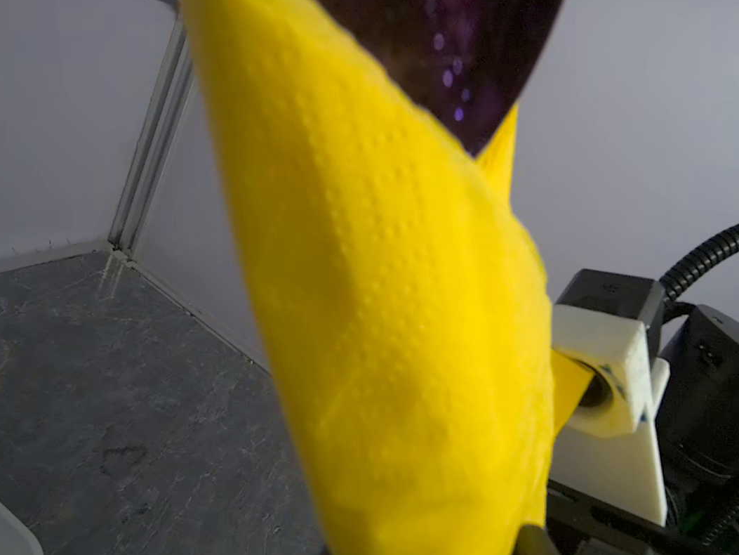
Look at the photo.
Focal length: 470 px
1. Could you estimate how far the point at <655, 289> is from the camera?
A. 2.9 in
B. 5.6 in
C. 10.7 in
B
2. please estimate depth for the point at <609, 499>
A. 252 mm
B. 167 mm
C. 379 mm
B
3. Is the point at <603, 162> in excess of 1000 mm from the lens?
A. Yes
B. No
B
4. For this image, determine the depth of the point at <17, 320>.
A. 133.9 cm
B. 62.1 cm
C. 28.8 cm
B
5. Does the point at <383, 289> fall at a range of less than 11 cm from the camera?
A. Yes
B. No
A
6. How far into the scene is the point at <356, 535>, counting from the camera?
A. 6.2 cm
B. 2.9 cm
A
